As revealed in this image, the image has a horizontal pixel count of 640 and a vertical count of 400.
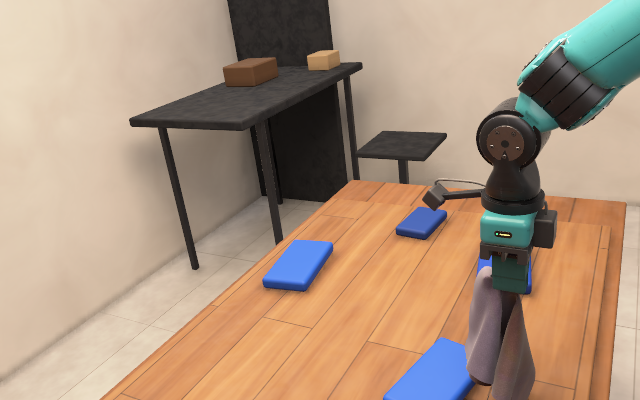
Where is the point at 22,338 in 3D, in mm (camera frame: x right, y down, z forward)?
(-1178, 548, 2189)

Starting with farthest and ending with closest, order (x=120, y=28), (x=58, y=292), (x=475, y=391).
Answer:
(x=120, y=28) → (x=58, y=292) → (x=475, y=391)

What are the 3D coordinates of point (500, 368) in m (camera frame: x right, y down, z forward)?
(0.228, 0.213, 0.698)

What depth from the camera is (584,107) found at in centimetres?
52.8

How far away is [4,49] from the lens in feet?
6.64

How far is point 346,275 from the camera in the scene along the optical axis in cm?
116.8

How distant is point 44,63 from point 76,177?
1.557 feet

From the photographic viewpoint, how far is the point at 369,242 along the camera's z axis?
129.0cm

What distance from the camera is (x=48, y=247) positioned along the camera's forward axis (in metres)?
2.25

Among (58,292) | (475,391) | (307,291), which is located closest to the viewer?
(475,391)

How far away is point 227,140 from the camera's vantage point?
319.4 cm

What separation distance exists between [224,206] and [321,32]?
112.5 cm

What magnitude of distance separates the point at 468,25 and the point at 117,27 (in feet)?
5.62

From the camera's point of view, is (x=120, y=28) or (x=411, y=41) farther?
(x=411, y=41)

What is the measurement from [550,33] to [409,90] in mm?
785

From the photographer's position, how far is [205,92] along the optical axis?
2661mm

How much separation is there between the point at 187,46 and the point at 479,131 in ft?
8.21

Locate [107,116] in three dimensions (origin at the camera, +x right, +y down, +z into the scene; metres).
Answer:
(-0.941, -0.370, 2.447)

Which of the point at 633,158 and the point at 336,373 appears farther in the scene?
the point at 633,158

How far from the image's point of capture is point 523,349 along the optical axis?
71.1cm

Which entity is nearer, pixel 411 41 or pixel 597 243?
pixel 597 243

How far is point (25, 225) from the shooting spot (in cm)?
215.6

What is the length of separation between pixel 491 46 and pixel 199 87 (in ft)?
5.04
